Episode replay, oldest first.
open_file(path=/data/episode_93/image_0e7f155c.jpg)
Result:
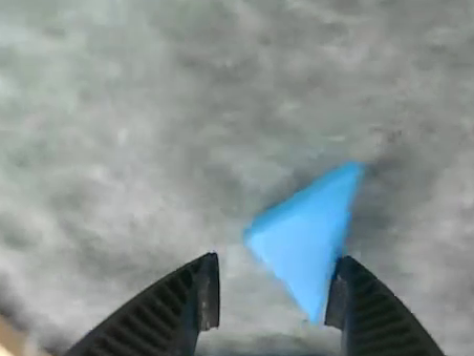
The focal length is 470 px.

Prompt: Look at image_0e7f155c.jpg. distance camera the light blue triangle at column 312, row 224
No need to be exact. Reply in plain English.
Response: It's about 11 centimeters away.

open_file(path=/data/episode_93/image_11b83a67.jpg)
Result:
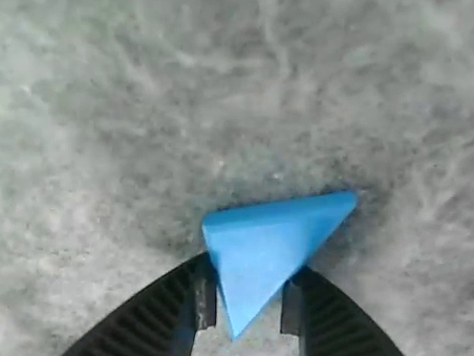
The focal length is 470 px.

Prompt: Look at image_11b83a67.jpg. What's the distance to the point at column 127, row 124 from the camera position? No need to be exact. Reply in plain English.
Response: It's about 10 centimeters away.

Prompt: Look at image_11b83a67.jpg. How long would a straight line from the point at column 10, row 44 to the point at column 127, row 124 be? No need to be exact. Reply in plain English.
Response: Best guess: 3 centimeters.

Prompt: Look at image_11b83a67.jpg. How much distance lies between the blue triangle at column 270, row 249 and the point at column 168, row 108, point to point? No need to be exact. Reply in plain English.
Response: Straight line: 4 centimeters.

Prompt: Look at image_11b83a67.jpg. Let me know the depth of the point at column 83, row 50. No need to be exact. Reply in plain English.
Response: That's 9 centimeters.

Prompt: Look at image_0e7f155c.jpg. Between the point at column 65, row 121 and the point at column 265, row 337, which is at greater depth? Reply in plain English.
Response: The point at column 265, row 337, it's more distant.

